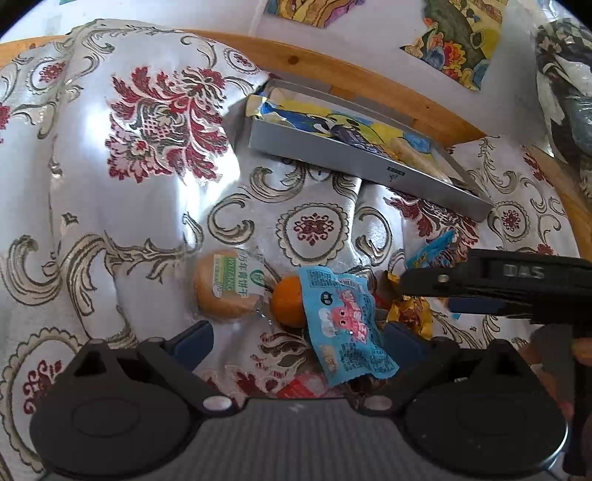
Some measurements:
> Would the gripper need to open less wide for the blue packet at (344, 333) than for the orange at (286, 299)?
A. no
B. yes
A
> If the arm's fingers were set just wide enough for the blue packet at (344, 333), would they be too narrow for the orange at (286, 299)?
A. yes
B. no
B
